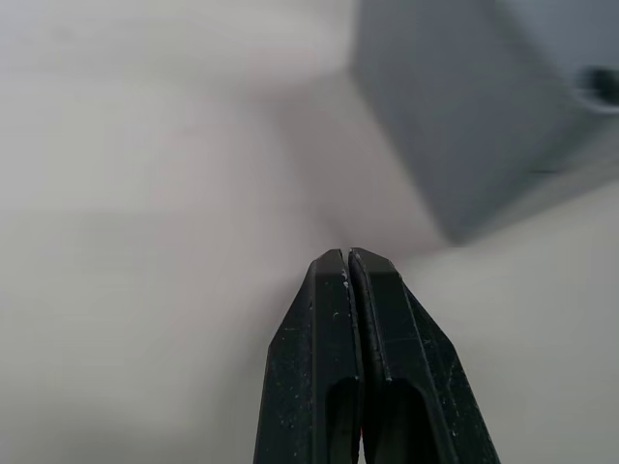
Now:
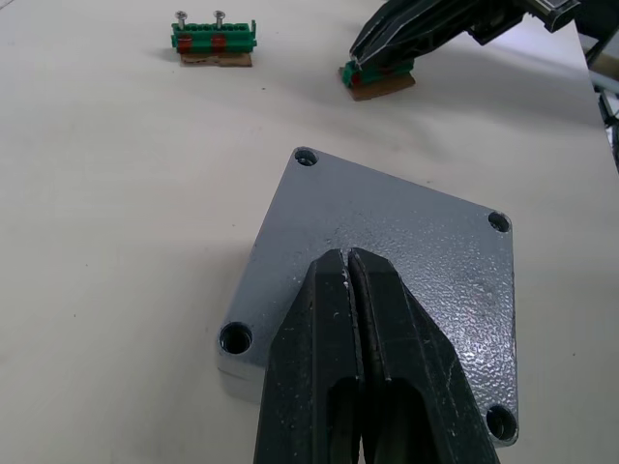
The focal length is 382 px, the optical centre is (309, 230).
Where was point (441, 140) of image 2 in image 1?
out of view
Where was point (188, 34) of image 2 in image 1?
out of view
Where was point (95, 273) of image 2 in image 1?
[273, 51]
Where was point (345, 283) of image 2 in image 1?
on the gripper
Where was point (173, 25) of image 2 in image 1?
out of view
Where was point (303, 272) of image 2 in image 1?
moved
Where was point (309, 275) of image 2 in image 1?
on the gripper
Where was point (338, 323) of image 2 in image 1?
on the gripper
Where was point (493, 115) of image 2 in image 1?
out of view
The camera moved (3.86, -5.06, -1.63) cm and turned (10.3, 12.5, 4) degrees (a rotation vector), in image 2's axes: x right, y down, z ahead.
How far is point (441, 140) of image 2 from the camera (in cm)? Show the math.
Match in image 1: out of view, so can't triangulate
Estimated depth ≈ 22.8 cm
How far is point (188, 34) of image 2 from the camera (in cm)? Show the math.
Match in image 1: out of view, so can't triangulate
Estimated depth ≈ 21.3 cm
